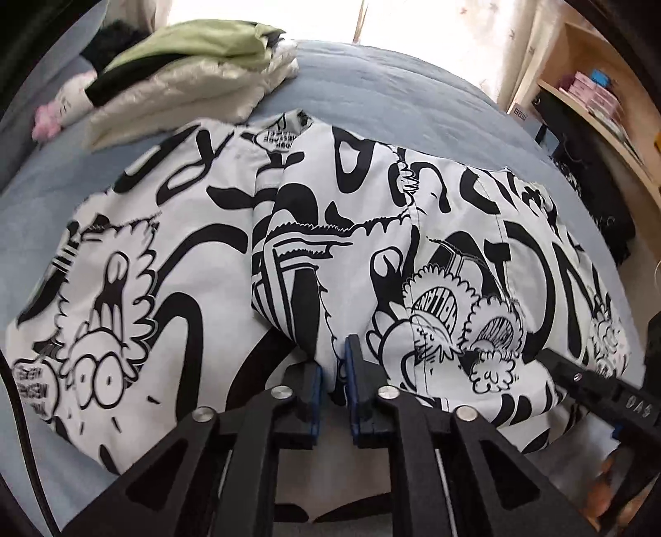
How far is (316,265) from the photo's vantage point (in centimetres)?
12.4

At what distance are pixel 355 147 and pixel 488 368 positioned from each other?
18.5 cm

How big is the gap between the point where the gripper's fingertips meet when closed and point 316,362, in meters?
0.030

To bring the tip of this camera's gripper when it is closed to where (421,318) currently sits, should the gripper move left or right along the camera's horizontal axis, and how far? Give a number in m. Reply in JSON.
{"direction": "right", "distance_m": 0.049}

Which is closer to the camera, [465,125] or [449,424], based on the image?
[449,424]

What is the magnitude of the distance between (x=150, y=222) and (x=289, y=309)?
12.0 cm

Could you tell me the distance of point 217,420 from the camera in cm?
6.6

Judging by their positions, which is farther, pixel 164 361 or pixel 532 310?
pixel 532 310

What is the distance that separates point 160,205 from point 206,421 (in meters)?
0.151

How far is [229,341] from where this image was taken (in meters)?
0.111

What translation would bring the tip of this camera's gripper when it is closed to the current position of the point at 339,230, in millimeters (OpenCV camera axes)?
(6, -63, 11)

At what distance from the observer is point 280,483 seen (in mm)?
86

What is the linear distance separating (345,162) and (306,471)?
19.0 centimetres

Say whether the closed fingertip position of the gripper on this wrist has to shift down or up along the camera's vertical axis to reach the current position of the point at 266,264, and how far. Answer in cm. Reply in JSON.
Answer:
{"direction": "up", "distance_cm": 4.2}

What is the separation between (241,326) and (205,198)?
0.318 ft

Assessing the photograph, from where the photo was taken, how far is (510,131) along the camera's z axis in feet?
1.356

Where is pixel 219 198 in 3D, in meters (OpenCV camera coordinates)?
(-0.074, -0.055, 0.154)

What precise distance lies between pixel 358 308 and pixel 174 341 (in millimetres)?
93

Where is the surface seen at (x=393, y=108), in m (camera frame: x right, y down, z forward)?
(0.093, -0.249, 0.300)

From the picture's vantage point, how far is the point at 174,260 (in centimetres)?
12.6

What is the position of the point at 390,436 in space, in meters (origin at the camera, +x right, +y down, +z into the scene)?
(0.019, 0.048, 0.067)

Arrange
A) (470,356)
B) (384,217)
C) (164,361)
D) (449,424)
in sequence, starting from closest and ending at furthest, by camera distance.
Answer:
(449,424)
(164,361)
(470,356)
(384,217)

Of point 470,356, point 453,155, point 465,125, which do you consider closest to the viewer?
point 470,356

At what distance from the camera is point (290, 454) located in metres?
0.095

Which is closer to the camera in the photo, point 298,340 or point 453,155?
point 298,340

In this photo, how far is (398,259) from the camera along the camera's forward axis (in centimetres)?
13.9

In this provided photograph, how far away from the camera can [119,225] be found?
133 millimetres
